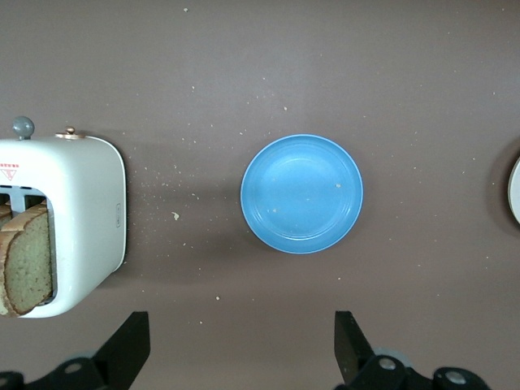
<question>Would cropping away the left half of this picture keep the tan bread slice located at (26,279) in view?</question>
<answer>no</answer>
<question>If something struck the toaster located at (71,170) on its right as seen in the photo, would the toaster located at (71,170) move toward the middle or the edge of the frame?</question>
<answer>the edge</answer>
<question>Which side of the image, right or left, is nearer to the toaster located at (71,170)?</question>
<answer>left</answer>
